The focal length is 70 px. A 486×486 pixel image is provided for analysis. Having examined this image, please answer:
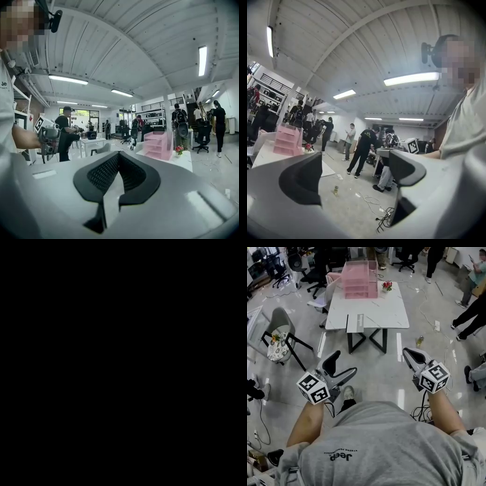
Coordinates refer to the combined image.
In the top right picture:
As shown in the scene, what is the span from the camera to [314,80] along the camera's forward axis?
228.2 cm

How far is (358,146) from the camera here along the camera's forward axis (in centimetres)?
190.2

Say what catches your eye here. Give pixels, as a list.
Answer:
- organizer (288,140)

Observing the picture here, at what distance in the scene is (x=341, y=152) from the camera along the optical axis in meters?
3.512

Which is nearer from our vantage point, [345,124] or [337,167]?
[337,167]

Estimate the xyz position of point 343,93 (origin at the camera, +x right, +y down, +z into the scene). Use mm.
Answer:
(-809, -932, 2277)

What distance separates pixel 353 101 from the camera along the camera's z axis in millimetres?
3193

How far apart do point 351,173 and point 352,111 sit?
12.026 ft

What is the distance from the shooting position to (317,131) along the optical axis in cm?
232.4

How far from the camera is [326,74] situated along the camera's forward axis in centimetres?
197.2

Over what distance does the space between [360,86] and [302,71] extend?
2451 millimetres

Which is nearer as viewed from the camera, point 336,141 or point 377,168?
point 377,168

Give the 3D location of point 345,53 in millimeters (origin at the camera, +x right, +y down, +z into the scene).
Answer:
(-435, -1571, 1241)

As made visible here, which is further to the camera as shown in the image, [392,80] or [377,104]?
[377,104]

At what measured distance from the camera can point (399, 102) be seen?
9.278 ft

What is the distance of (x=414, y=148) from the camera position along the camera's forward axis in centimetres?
26.6

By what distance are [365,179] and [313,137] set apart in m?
2.381

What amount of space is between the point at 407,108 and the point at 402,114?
2.203 ft
